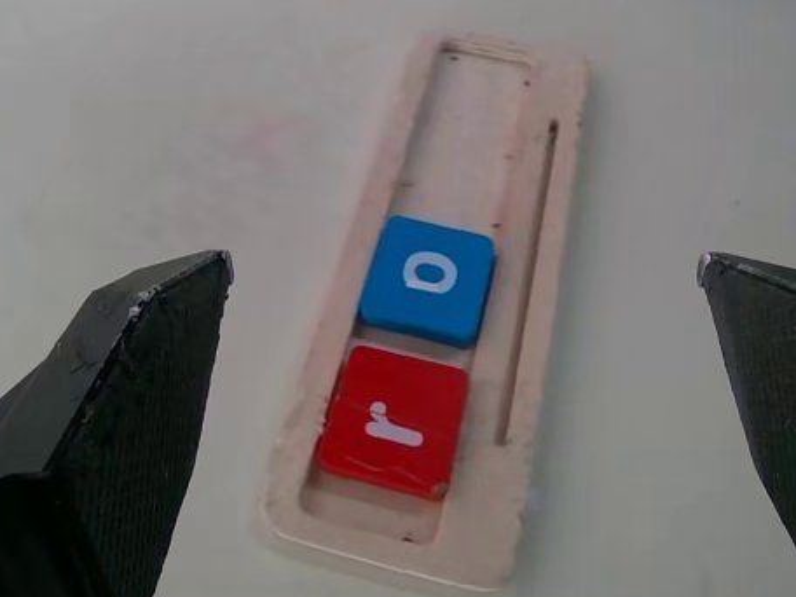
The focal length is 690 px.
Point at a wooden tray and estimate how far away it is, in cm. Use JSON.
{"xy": [480, 142], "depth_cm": 21.8}
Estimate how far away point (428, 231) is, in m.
0.190
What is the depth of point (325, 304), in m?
0.185
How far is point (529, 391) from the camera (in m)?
0.173
